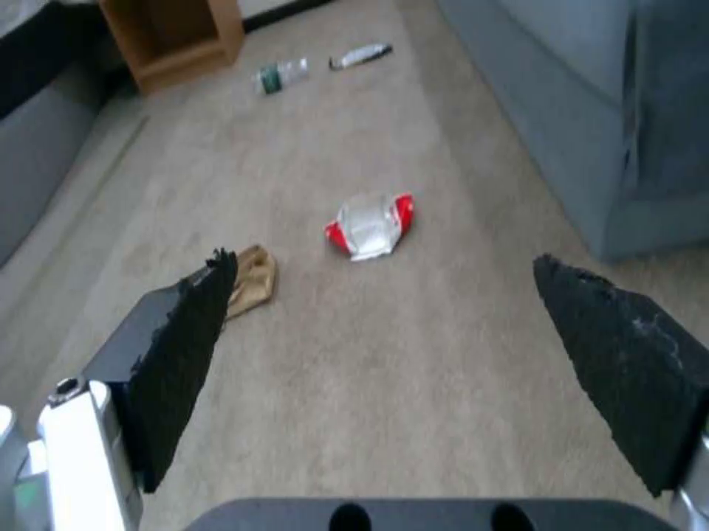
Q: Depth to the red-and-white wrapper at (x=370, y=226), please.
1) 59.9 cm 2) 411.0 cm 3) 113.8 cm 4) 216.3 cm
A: 1
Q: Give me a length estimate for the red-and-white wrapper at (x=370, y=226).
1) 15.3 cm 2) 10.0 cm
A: 1
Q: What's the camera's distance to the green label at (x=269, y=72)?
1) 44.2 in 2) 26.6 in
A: 1
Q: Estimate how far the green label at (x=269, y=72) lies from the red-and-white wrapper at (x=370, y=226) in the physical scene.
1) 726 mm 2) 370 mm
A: 1
